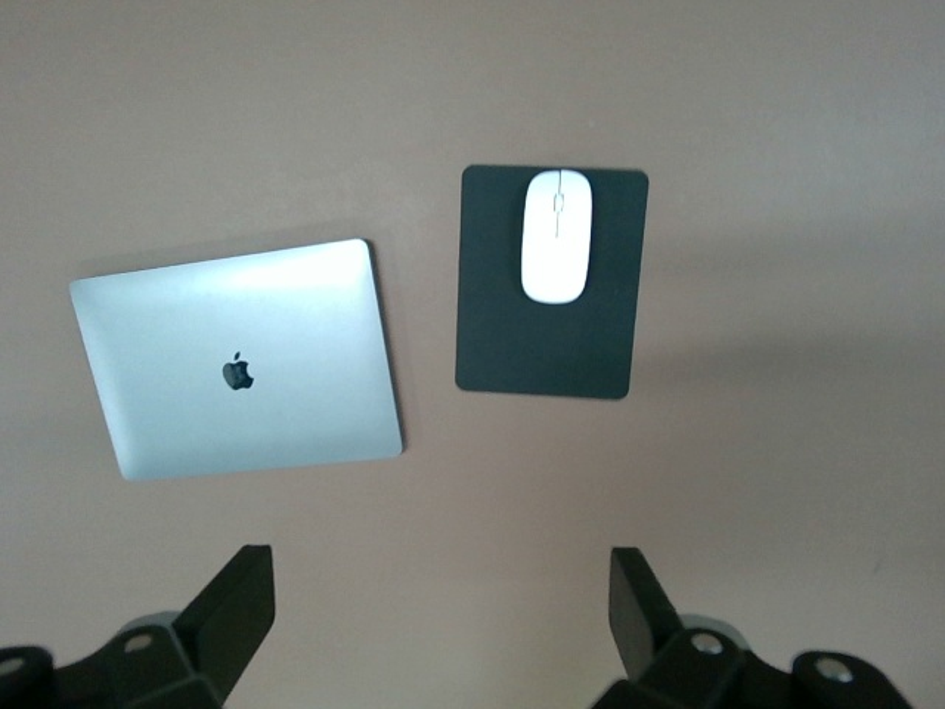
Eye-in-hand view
Tell me the width of the silver laptop in the real world. A rough figure will do.

That'd be about 0.21 m.

Tell me the width of the mouse in the real world. A rough figure will do.

That'd be about 0.06 m.

What is the maximum extent of the mouse? A rough figure will do.

Looks like 0.12 m.

How far from the camera would you say the silver laptop is? A rough figure will do.

I'd say 0.56 m.

Distance of the mouse from the lens? A rough figure will do.

Looks like 0.49 m.

